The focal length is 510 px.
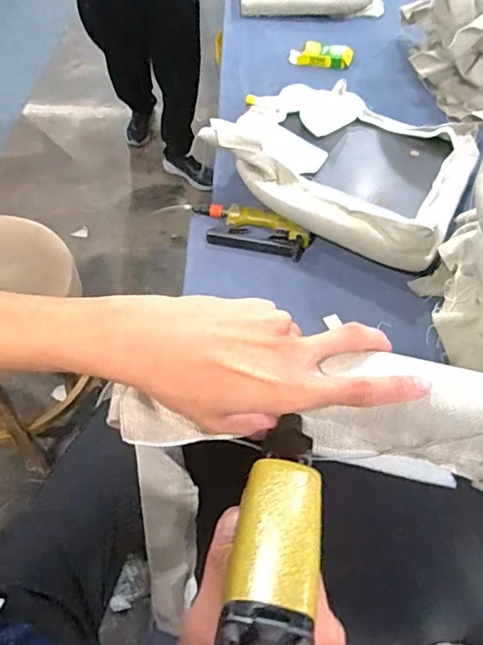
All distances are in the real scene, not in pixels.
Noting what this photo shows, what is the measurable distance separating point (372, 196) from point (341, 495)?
585 millimetres

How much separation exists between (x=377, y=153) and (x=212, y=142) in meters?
0.352

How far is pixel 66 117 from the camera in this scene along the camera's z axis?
262.1 cm

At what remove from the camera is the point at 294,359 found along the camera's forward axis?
1.017ft

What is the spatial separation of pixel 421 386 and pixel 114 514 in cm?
46.0

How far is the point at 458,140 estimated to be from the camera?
3.521ft

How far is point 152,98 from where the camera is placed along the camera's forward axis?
2.372m

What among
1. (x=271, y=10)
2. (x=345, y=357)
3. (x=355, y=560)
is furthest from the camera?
(x=271, y=10)

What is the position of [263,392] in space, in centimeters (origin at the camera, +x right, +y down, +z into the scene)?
(1.4, 3.9, 30.0)

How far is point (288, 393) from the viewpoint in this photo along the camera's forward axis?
299 millimetres

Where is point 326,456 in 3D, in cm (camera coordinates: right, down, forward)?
(5.8, 8.9, 34.7)

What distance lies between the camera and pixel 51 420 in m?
1.402

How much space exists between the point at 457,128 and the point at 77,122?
6.835ft

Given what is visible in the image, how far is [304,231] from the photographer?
0.942 meters

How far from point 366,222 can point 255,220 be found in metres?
0.234

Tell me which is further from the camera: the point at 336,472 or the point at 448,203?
the point at 448,203

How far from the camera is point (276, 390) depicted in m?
0.298

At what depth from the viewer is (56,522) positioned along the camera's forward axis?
0.625 m

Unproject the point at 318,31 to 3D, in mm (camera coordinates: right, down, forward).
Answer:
(243, -902, 1516)

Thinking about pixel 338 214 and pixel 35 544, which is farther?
pixel 338 214

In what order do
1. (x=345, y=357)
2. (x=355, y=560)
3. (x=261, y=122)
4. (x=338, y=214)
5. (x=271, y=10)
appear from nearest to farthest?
1. (x=345, y=357)
2. (x=355, y=560)
3. (x=338, y=214)
4. (x=261, y=122)
5. (x=271, y=10)

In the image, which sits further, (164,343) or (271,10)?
(271,10)

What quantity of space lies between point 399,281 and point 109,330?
734 mm
